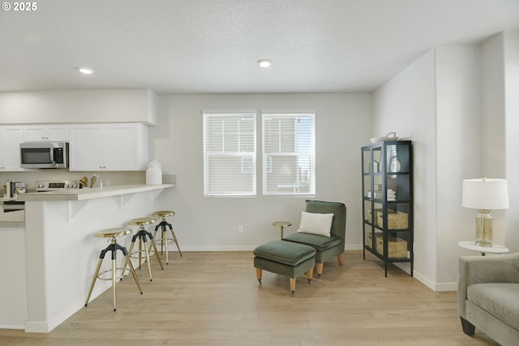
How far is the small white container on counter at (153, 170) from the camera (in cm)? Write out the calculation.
Edge pixels: (154, 159), (154, 185)
Real size ≈ 40.4 cm
Apparent size = 185 - 159 = 26 px
Focal length ≈ 260 px
Distance = focal length × real size / apparent size = 260 × 40.4 / 26 = 404.0 cm
